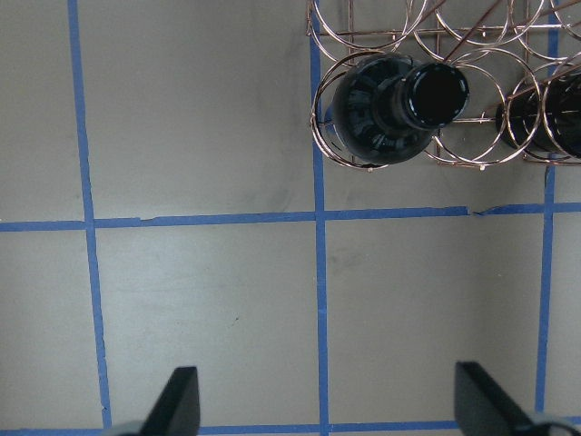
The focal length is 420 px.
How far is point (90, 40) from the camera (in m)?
0.42
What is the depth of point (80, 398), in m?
0.47
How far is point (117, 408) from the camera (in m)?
0.47
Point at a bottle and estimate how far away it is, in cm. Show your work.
Location: (379, 129)
Opposite edges: (358, 64), (431, 138)
Span in pixels = √((431 - 358)² + (138 - 64)²) = 104 px
Physical span ≈ 6.5 cm
Distance from the camera = focal length × physical span / span in pixels = 420 × 6.5 / 104 = 26.2 cm
